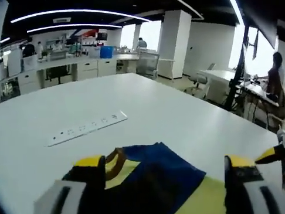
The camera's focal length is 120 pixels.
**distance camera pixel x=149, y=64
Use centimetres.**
259.9

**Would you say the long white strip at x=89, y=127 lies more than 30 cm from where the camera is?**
Yes

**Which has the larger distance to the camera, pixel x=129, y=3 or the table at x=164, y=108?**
pixel x=129, y=3

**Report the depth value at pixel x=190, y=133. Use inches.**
14.8

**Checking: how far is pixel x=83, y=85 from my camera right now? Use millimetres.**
740

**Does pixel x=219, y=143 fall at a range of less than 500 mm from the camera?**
Yes

